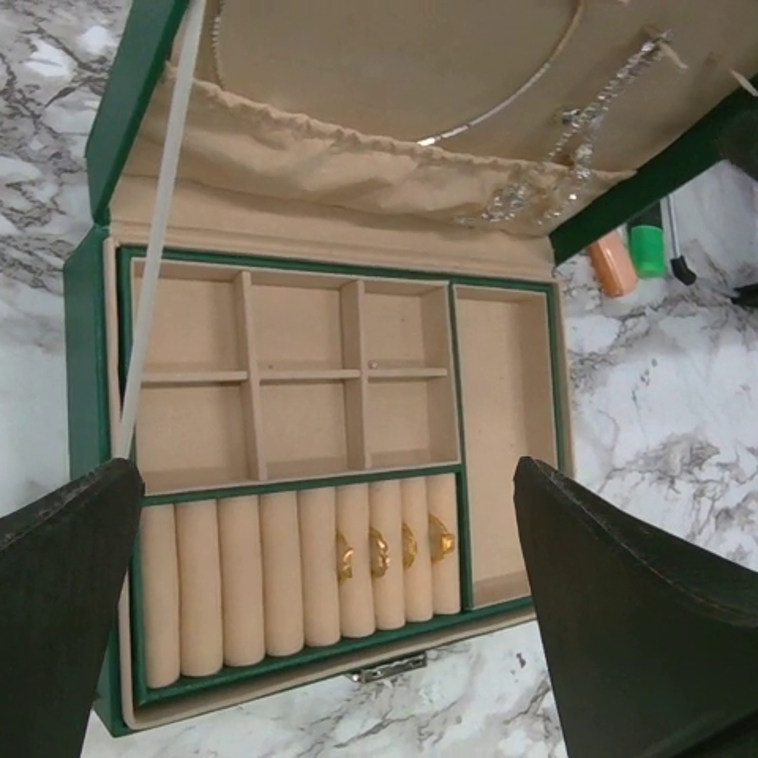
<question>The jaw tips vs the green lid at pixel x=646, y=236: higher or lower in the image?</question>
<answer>The jaw tips are lower in the image.</answer>
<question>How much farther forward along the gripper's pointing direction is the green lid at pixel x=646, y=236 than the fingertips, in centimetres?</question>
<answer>The forward distance from the fingertips along the tool axis to the green lid at pixel x=646, y=236 is 30.3 centimetres.</answer>
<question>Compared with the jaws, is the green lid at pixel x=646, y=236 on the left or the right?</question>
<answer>To line up with the green lid at pixel x=646, y=236, the gripper must shift right.</answer>
